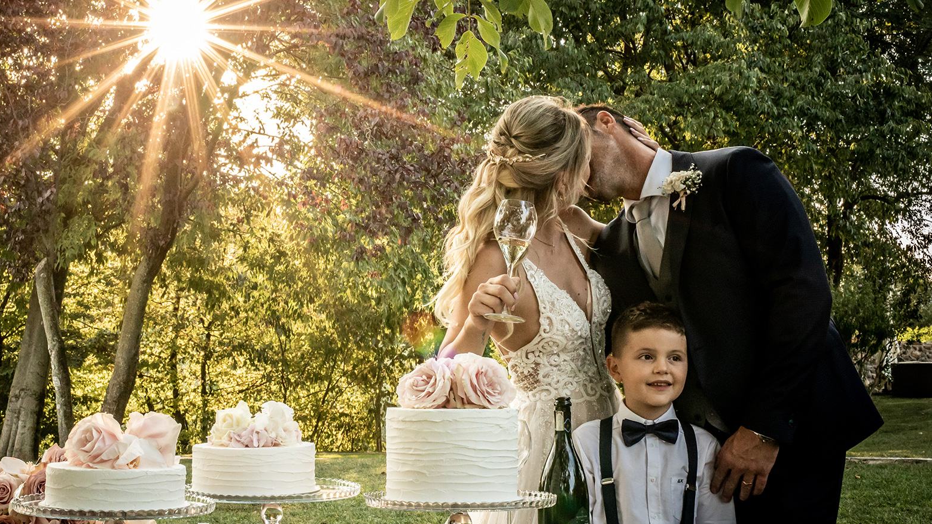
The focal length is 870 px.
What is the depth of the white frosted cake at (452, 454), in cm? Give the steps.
Endpoints: (386, 452), (518, 452)
Real span ≈ 33.8 cm
Span in the image = 518 - 386 = 132 px
Distance = focal length * real span / span in the image = 870 * 33.8 / 132 = 222.8 cm
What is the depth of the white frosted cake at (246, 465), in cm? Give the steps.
Endpoints: (192, 470), (315, 468)
Real span ≈ 33.7 cm
Span in the image = sqrt((315 - 192)^2 + (470 - 468)^2) = 123 px
Distance = focal length * real span / span in the image = 870 * 33.7 / 123 = 238.4 cm
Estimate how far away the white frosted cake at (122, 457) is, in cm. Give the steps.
Endpoints: (47, 467), (184, 466)
Real span ≈ 34.3 cm
Span in the image = sqrt((184 - 47)^2 + (467 - 466)^2) = 137 px
Distance = focal length * real span / span in the image = 870 * 34.3 / 137 = 217.8 cm
